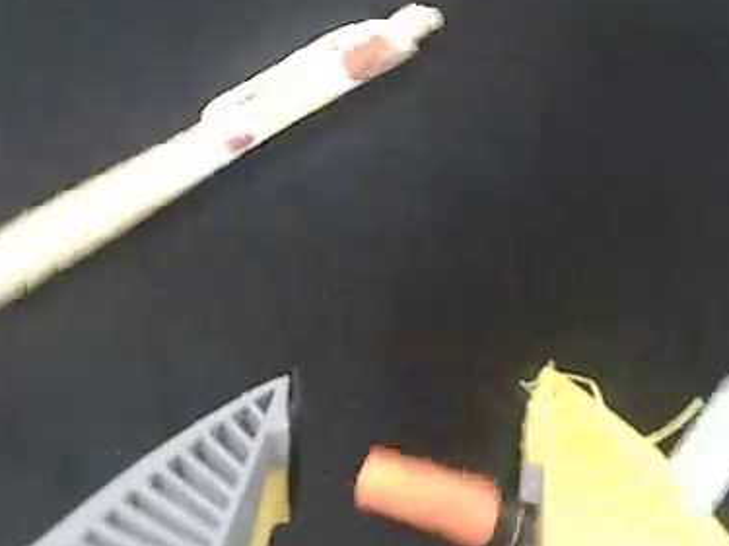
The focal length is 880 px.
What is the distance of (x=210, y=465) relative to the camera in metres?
0.10

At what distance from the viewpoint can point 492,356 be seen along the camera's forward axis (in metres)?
0.20

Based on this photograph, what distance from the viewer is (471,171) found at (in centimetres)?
20.6

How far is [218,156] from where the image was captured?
0.645 feet

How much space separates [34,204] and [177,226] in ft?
0.10

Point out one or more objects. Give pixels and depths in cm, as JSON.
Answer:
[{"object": "cream pen", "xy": [137, 191], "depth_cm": 19.2}, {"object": "orange marker", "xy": [428, 496], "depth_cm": 19.5}]

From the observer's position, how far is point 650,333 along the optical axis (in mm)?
209

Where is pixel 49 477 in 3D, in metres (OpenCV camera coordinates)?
(-0.064, 0.041, 0.184)

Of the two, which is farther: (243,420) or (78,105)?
(78,105)

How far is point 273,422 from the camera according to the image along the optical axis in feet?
0.36

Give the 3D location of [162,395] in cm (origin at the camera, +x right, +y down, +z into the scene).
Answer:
(-4.3, 2.6, 19.0)

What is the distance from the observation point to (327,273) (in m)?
0.20

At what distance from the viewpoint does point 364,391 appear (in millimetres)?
197

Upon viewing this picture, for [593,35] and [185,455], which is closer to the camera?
[185,455]

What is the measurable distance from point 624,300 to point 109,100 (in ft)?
0.42

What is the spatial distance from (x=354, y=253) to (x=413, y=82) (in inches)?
1.71

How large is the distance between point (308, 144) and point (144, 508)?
0.390ft
